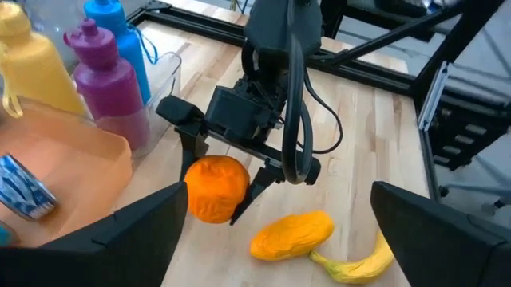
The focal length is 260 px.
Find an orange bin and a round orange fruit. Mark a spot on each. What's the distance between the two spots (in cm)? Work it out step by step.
Orange bin: pixel (75, 159), depth: about 39.7 cm
Round orange fruit: pixel (214, 188), depth: about 26.2 cm
Gap in the image plane: about 24.0 cm
Depth gap = 39.7 - 26.2 = 13.5 cm
Straight-line distance = sqrt(gap in the image plane^2 + depth gap^2) = sqrt(24.0^2 + 13.5^2) = 27.5 cm
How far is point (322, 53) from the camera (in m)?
0.672
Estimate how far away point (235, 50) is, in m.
0.652
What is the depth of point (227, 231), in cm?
36.4
